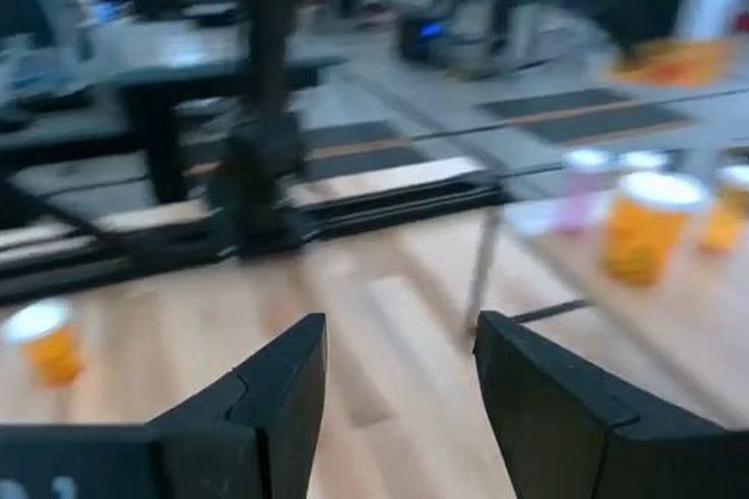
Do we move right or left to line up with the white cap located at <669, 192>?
right
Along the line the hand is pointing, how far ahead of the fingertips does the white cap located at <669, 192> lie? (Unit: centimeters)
19.3
